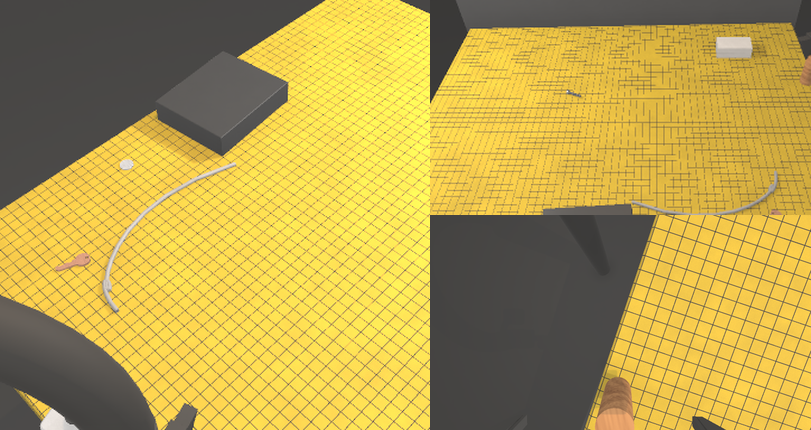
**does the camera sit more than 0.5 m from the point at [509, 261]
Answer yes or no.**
yes

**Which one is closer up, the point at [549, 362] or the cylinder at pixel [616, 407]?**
That's the cylinder at pixel [616, 407].

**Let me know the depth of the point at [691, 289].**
It's roughly 0.185 m from the lens.

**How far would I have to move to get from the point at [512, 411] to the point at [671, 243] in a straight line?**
Roughly 1.322 m.

